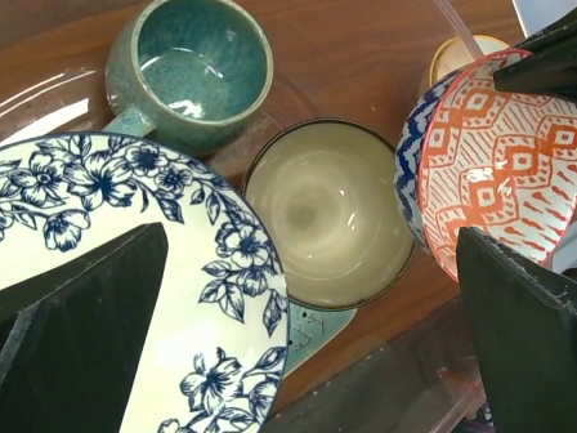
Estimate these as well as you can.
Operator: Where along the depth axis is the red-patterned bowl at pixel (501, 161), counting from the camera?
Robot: about 28.6 centimetres
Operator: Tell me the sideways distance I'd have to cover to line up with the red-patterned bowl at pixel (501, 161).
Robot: right: 10.3 centimetres
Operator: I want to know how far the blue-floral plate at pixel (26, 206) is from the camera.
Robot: about 26.8 centimetres
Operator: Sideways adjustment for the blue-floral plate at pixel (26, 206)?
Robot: left: 15.8 centimetres
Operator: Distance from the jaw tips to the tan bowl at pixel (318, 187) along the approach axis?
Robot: about 16.3 centimetres
